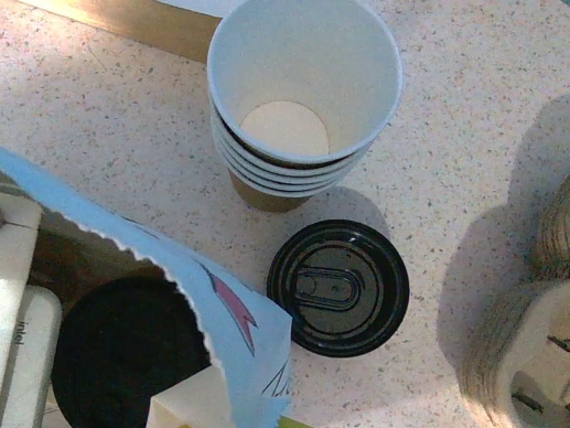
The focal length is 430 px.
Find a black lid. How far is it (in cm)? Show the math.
Pixel: (337, 276)
Edges: (306, 227), (375, 348)
Apparent span = sqrt((375 - 306)^2 + (348 - 227)^2) = 139 px
Physical span: about 8.9 cm
Distance = focal length * physical span / apparent span = 430 * 8.9 / 139 = 27.5 cm
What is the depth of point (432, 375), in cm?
31.4
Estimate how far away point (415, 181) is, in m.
0.336
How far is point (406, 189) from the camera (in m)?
0.334
